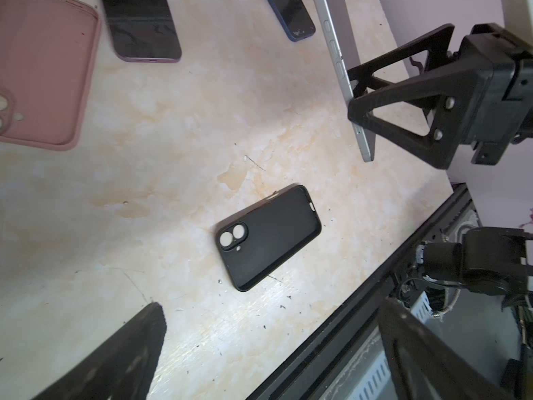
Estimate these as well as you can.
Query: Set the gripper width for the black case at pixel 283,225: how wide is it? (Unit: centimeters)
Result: around 7.6cm
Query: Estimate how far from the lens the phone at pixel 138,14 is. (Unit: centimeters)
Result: around 26.1cm
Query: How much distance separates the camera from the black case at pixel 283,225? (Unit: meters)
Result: around 0.308m
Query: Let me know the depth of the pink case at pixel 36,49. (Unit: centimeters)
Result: around 21.3cm
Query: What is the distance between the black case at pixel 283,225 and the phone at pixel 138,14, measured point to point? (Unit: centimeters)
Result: around 29.2cm
